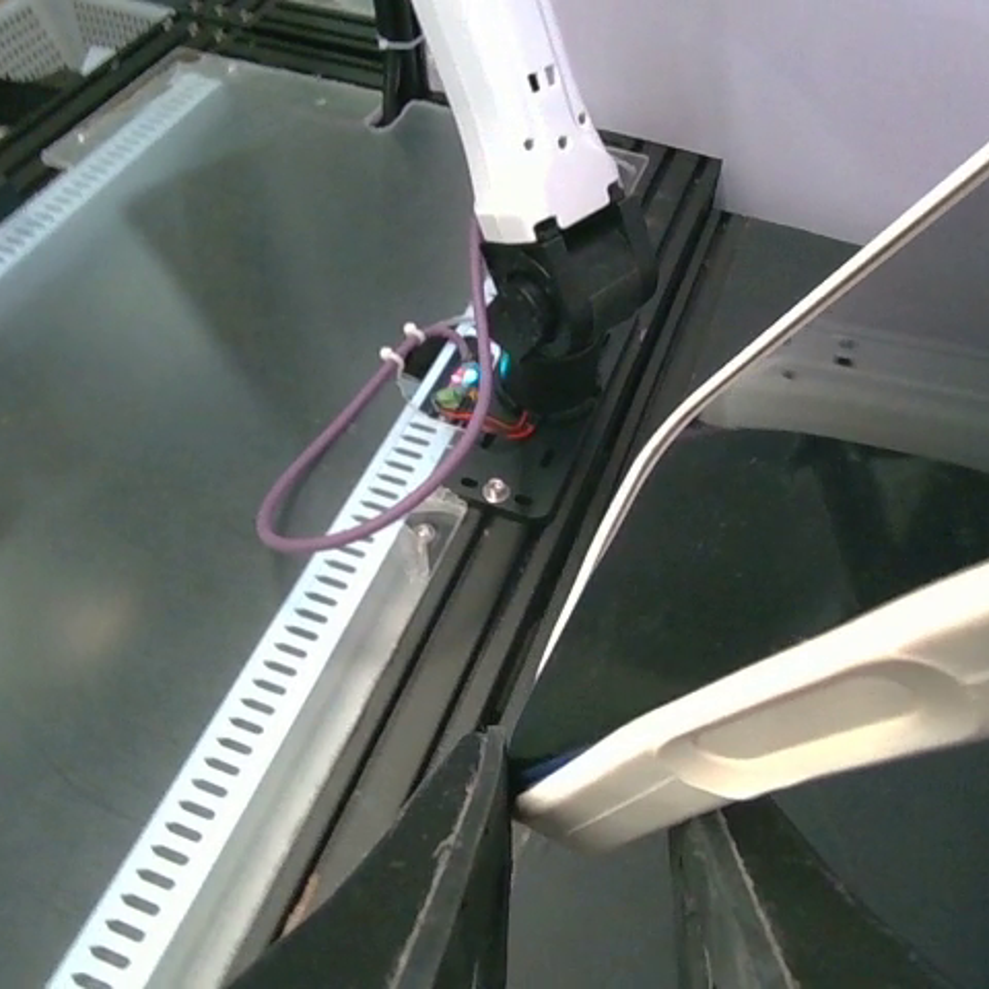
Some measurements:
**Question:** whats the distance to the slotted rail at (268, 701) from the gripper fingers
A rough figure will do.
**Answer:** about 37cm

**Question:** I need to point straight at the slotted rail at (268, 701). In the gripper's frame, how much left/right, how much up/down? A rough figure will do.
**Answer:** left: 16cm; down: 21cm

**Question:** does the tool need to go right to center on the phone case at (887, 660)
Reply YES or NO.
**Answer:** YES

